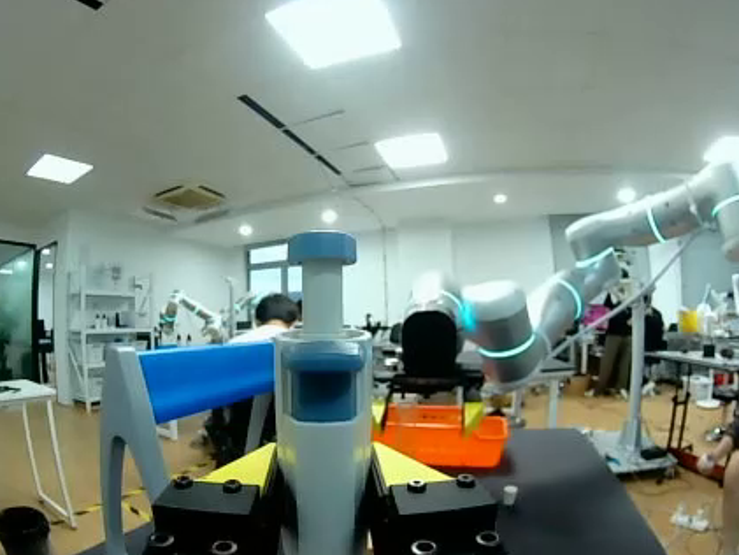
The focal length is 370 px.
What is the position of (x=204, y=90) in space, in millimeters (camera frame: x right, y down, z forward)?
(-1103, -1346, 2196)

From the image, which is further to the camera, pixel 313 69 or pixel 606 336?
pixel 606 336

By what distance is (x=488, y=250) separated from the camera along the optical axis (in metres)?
5.36

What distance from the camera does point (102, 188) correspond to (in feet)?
11.10

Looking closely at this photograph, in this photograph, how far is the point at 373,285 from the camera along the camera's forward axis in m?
5.79

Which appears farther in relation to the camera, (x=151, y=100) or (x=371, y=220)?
(x=371, y=220)

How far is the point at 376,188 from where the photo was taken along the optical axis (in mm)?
4308

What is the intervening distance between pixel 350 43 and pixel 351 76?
450 millimetres

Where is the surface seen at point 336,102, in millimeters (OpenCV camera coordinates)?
(-217, -1326, 2598)

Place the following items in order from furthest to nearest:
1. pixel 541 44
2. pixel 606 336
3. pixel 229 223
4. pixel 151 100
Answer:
pixel 229 223 > pixel 606 336 > pixel 151 100 > pixel 541 44

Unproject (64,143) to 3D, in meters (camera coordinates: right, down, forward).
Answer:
(-2.604, -1.274, 2.296)

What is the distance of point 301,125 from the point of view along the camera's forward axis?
113.21 inches

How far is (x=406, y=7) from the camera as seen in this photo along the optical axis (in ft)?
5.42

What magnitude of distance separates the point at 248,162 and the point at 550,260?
4.32m

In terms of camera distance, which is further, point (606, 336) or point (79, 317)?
point (606, 336)

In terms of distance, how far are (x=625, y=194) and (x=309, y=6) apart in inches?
180.03

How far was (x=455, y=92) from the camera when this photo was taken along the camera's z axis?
2.50 metres

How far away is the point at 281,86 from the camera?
2.32 m

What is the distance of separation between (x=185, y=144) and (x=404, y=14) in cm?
221.5

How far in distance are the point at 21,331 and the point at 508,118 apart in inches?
264.07

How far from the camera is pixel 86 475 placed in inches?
66.42

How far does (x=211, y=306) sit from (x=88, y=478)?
4225mm

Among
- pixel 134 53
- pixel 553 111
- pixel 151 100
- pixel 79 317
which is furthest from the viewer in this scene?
pixel 79 317
